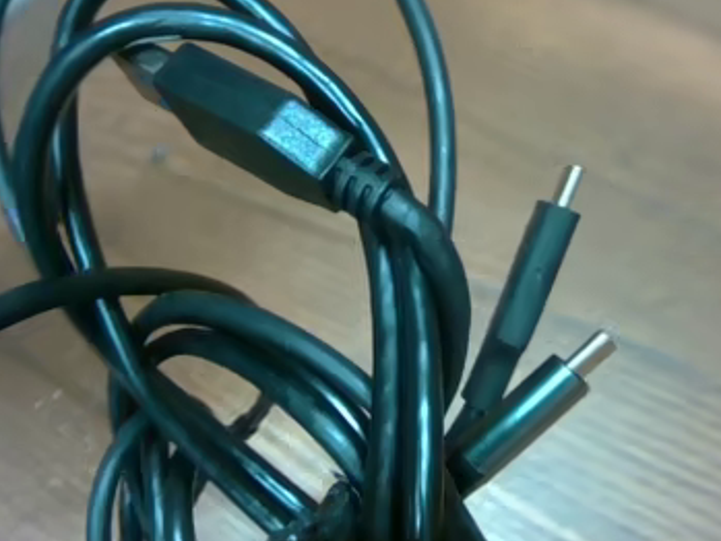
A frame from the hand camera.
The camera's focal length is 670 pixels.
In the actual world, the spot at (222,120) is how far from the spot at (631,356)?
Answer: Somewhere around 335 mm.
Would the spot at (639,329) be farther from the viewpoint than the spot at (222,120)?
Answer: Yep.
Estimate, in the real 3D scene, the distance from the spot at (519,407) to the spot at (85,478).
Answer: Roughly 332 mm in a straight line.
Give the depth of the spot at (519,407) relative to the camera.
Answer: It's about 104 mm away.
